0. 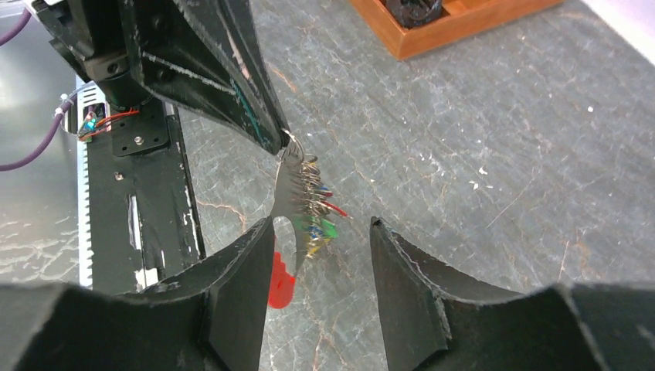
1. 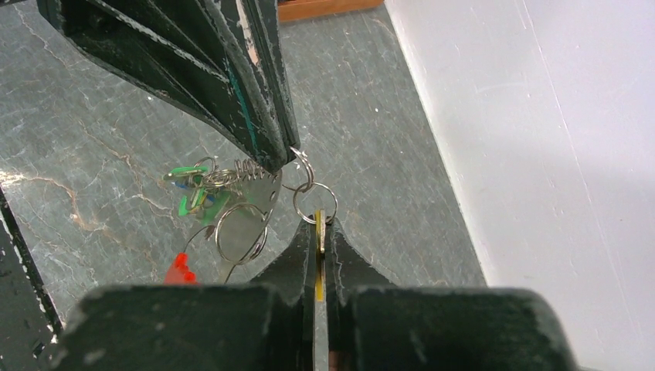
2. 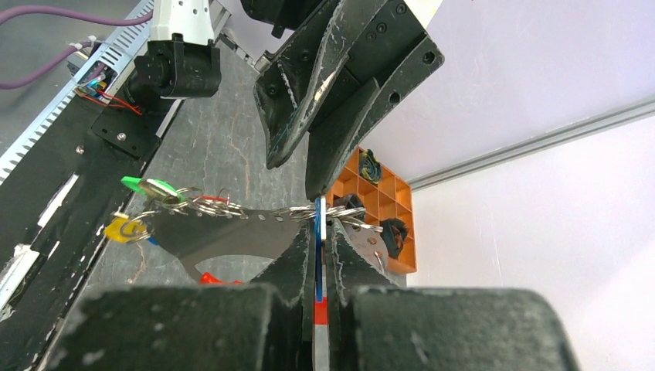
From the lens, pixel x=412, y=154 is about 97.4 cm away.
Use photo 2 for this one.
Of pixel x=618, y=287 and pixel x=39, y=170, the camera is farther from pixel x=618, y=287.
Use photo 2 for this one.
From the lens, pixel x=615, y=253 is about 65.7 cm away.
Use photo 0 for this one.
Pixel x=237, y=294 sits 8.6 cm from the camera.
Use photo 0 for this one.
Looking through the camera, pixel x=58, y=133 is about 44.5 cm away.
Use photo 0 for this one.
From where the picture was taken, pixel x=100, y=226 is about 38.1 cm away.
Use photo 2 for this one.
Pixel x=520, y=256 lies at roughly 77.0 cm from the camera.
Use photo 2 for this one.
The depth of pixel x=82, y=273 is 38.1 cm.
